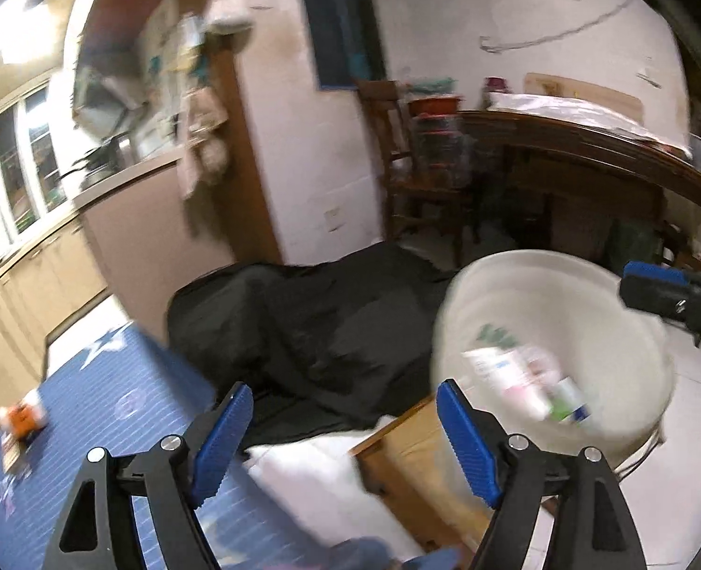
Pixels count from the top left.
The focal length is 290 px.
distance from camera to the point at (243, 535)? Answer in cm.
13.1cm

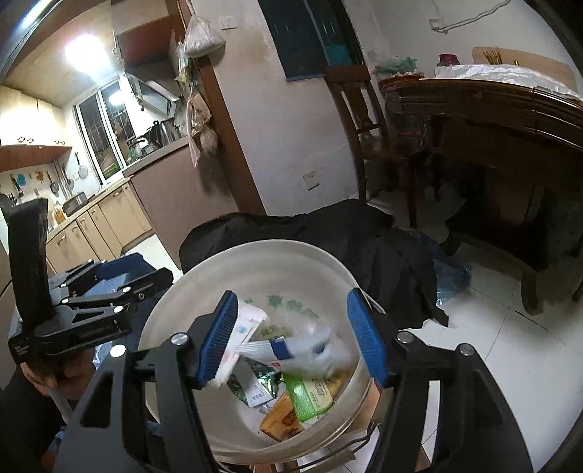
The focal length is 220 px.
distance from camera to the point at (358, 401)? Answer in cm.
11.0cm

